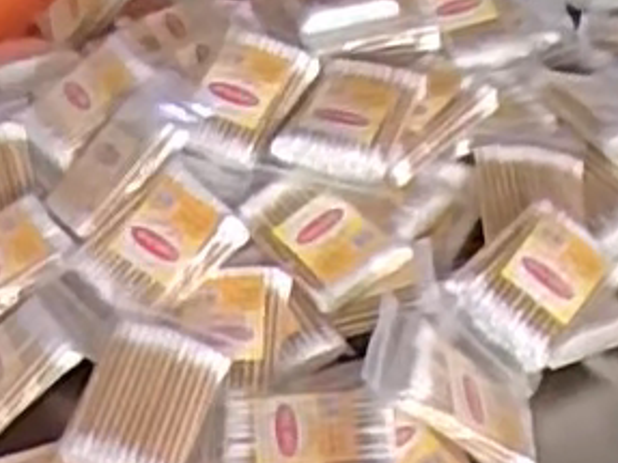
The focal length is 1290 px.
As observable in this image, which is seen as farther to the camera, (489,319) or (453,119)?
(453,119)

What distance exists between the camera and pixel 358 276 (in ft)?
2.021

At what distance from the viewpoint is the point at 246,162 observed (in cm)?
65.1

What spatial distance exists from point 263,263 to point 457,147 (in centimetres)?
13.0

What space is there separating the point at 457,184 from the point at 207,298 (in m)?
0.159

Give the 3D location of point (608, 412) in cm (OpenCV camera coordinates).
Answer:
(14.9, 9.1, 65.6)

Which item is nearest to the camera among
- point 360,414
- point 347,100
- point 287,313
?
point 360,414

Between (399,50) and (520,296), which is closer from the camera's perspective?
(520,296)

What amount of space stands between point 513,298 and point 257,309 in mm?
119

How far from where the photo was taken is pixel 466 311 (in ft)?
1.994

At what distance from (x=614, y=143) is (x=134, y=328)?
10.83 inches

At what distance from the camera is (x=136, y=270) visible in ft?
1.979

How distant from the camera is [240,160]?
650 mm

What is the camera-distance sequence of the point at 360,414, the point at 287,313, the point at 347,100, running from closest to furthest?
1. the point at 360,414
2. the point at 287,313
3. the point at 347,100

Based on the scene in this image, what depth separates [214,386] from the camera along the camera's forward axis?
58.0cm

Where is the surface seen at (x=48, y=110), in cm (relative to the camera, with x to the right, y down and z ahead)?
(-14.1, -6.5, 69.3)

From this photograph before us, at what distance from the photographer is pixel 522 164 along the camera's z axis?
69.9 centimetres

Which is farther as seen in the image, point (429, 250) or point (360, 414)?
point (429, 250)

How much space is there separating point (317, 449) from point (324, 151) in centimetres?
16.6

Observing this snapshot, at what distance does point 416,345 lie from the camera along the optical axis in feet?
1.893

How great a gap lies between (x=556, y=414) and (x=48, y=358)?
9.86 inches

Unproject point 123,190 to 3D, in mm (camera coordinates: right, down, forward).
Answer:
(-90, -20, 624)

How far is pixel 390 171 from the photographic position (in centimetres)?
64.9
